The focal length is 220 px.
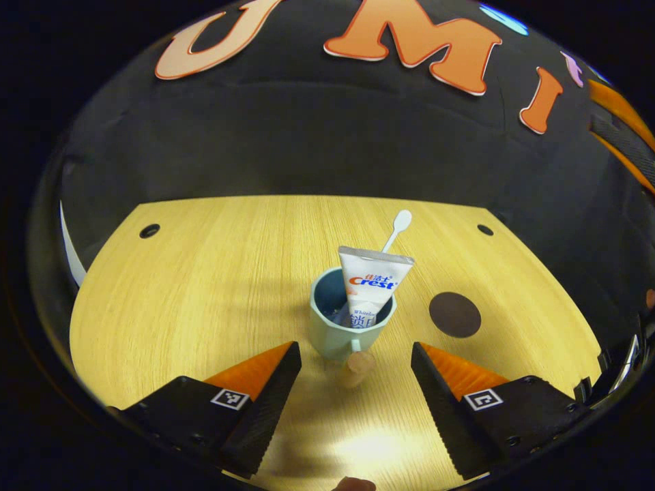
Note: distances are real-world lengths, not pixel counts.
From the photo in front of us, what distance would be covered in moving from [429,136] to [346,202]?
28.3cm

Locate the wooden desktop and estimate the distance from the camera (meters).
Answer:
(193, 286), 0.297 meters

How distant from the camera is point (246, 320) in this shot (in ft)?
0.877

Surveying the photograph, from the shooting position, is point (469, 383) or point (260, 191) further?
point (260, 191)

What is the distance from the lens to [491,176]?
51.0 cm

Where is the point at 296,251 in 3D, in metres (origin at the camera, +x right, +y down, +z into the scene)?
(-0.057, 0.013, 0.394)

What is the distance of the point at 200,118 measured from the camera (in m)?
0.324

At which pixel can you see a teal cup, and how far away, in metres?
(336, 334), 0.165 metres

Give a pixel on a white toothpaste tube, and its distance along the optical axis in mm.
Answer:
[371,279], 137 mm

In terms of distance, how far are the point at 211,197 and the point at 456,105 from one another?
0.648 m

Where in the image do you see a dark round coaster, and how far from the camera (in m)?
(456,314), 0.284 m

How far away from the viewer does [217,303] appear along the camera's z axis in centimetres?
28.2

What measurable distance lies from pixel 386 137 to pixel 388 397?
0.530 m

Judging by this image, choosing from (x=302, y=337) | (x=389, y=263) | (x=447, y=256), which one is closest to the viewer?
(x=389, y=263)

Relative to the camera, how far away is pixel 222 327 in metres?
0.251

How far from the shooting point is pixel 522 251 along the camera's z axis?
460 mm

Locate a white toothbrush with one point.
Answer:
[398,227]

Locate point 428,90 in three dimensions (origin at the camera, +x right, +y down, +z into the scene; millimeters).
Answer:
(199, -385, 317)

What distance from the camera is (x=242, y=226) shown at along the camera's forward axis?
43.9 centimetres

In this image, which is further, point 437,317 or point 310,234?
point 310,234

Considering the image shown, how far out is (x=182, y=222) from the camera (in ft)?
1.389

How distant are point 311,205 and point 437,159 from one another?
35.0 centimetres
